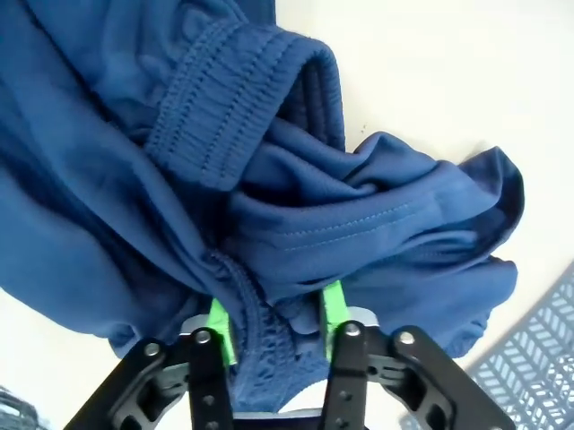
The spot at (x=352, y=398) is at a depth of 7.9 centimetres.
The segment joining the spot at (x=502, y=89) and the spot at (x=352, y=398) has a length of 18.2 centimetres.
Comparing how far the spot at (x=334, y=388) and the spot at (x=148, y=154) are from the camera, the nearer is the spot at (x=334, y=388).
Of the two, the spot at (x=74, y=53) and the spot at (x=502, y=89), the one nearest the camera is the spot at (x=74, y=53).
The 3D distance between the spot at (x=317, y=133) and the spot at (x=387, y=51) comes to 6.0 centimetres.
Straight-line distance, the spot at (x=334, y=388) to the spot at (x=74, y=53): 14.8 centimetres.
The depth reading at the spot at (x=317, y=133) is 12.3 centimetres.
